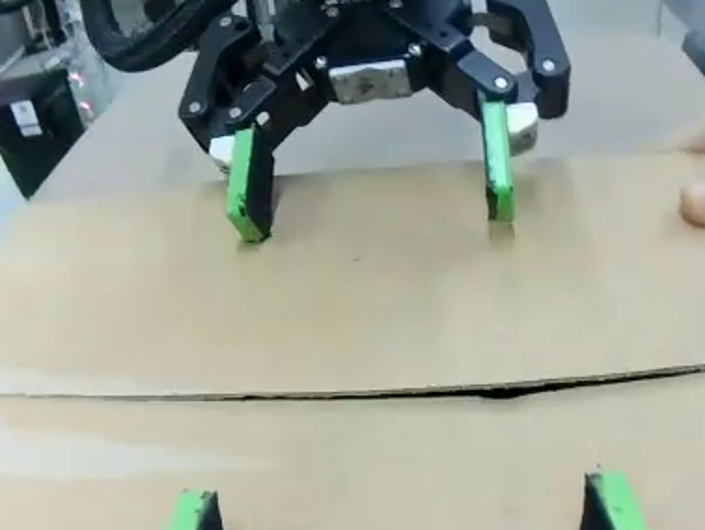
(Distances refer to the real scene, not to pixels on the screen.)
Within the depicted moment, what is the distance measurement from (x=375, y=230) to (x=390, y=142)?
0.919 feet

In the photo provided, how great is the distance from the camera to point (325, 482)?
0.539 feet

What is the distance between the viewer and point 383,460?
16.8 cm

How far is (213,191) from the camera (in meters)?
0.278

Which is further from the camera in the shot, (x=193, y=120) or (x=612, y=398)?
(x=193, y=120)

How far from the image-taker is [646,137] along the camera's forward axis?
0.485 meters

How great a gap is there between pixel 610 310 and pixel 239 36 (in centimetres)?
18.0

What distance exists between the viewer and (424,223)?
0.245 meters

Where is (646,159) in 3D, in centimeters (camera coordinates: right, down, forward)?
(12.3, -4.6, 26.4)

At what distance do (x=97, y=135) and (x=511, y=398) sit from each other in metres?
0.518

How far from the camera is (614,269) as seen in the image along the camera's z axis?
21.3cm

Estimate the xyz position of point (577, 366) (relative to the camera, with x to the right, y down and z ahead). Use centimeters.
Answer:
(6.4, 2.9, 18.3)

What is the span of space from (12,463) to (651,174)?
10.01 inches

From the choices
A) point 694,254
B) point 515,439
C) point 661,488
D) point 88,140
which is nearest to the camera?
point 661,488

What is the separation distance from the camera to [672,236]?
0.223 m

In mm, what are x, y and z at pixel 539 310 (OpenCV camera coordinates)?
(58, 14, 203)

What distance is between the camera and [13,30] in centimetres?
350.0

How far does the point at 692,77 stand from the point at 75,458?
2.017 ft

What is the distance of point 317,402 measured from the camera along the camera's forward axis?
186mm

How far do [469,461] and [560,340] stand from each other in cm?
5.2

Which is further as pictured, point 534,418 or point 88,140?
point 88,140

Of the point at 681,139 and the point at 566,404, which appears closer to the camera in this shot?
the point at 566,404

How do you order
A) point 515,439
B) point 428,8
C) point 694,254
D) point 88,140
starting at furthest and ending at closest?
point 88,140 > point 428,8 > point 694,254 > point 515,439
